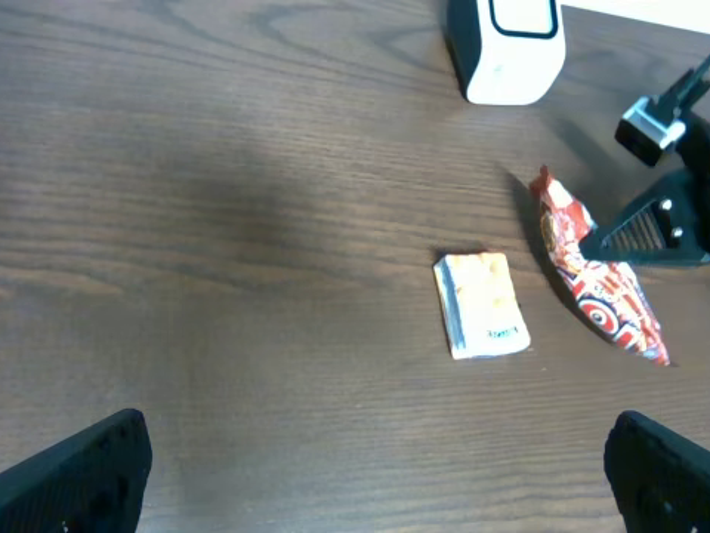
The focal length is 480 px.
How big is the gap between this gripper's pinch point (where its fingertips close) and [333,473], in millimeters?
228

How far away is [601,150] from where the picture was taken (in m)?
0.47

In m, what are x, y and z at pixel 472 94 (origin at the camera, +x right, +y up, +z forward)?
(0.109, 0.160, 0.441)

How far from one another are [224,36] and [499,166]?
0.866 ft

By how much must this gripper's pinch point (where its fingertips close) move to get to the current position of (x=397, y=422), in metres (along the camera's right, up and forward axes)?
(0.025, -0.071, 0.228)

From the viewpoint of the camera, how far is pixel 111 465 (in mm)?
84

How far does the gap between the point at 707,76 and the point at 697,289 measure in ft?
1.02

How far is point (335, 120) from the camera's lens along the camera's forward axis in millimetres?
405

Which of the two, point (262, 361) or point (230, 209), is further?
point (230, 209)

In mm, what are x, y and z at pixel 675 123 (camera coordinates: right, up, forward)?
(222, 99, 320)

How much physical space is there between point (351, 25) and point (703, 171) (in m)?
0.32

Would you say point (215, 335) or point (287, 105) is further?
point (287, 105)

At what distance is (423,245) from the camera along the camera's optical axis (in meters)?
0.38

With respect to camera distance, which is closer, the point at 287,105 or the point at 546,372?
the point at 546,372

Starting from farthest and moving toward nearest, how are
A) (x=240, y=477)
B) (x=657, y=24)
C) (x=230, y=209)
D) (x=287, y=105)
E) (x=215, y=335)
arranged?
1. (x=657, y=24)
2. (x=287, y=105)
3. (x=230, y=209)
4. (x=215, y=335)
5. (x=240, y=477)

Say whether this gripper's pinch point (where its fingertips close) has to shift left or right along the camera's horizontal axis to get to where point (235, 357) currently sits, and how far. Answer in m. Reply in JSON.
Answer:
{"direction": "left", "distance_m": 0.080}

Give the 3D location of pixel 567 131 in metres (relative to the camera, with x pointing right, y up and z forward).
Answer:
(0.214, 0.136, 0.472)

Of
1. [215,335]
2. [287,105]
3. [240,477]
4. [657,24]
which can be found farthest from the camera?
[657,24]

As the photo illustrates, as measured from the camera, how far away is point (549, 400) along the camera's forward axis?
14.04 inches

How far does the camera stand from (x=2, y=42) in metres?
0.36

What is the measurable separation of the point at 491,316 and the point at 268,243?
0.17 metres

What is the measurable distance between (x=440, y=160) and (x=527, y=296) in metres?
0.14

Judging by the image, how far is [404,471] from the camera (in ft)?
1.02

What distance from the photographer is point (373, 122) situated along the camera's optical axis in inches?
16.34

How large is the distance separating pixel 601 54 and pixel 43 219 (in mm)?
573

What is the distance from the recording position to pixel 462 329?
0.34 meters

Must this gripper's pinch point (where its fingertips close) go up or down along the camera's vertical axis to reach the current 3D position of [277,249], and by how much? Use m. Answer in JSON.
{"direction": "up", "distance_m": 0.046}
